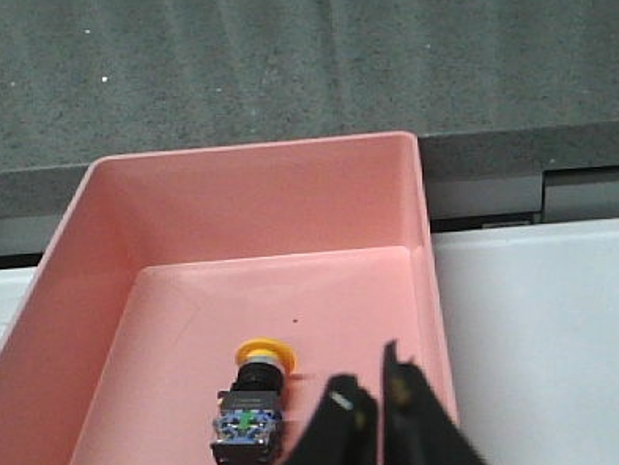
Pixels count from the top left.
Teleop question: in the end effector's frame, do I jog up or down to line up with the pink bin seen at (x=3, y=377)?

Move down.

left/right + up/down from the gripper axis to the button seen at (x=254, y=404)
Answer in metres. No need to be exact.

Go 0.07 metres to the left and 0.19 metres down.

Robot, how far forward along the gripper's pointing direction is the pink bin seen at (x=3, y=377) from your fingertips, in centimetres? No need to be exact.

Something like 26 centimetres.

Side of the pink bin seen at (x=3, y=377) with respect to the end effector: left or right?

Looks like left.

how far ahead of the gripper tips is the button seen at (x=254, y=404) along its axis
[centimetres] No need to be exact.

Around 29 centimetres forward.

